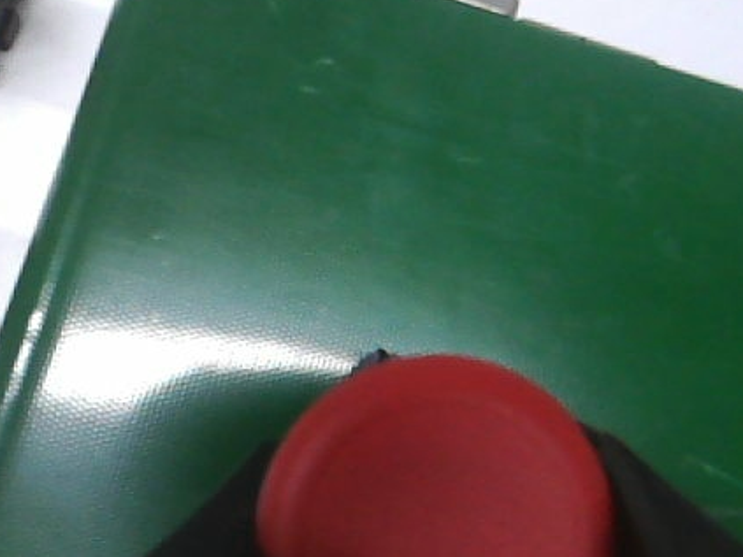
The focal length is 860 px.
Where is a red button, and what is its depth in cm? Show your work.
Pixel: (438, 531)
Edge pixels: (259, 542), (613, 542)
Span in the image = 613 − 259 = 354 px
True span ≈ 4.1 cm
Distance from the camera = focal length × true span / span in the image = 860 × 4.1 / 354 = 10.0 cm
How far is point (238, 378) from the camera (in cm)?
16.1
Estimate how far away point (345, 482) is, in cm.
9.7
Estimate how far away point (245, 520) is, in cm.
9.7
